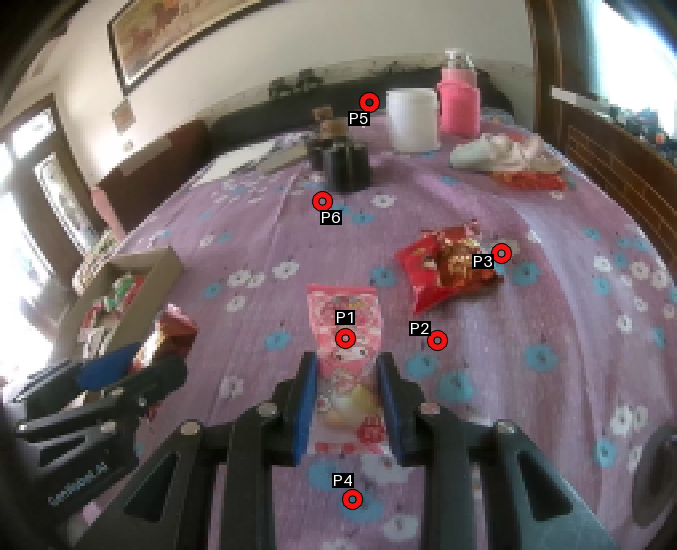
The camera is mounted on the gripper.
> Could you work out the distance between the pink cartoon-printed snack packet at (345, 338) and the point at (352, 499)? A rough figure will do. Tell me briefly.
roughly 86 millimetres
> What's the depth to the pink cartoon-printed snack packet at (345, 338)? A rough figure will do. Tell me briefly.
About 123 millimetres.
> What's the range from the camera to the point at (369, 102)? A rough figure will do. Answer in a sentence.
I'd estimate 1112 millimetres.
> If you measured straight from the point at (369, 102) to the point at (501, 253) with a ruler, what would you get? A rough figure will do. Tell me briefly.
~1334 millimetres
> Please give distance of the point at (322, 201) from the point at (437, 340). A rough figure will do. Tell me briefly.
213 millimetres
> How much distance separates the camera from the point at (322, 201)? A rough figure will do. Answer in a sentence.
It's 294 millimetres away.
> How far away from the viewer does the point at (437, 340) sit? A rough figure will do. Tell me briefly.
Somewhere near 154 millimetres.
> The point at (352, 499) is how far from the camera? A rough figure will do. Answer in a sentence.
It's roughly 101 millimetres from the lens.
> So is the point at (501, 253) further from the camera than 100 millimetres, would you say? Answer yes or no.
yes
